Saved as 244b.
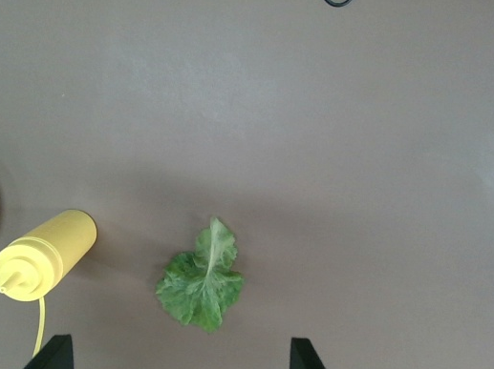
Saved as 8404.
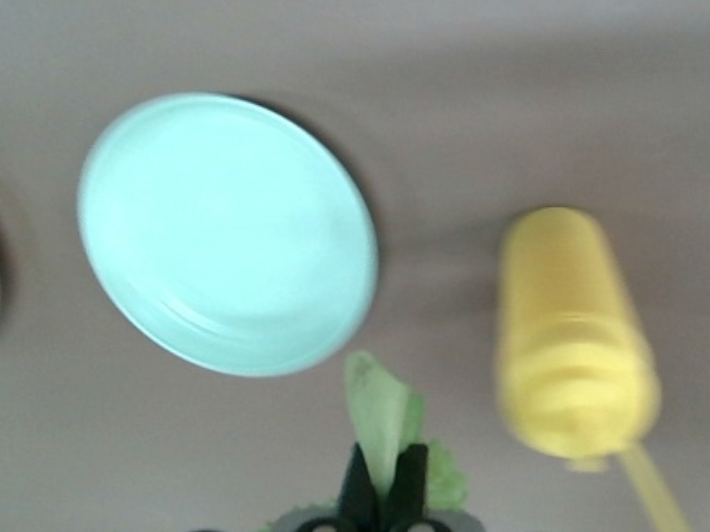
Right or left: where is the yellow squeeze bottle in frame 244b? left
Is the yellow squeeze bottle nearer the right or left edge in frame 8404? right
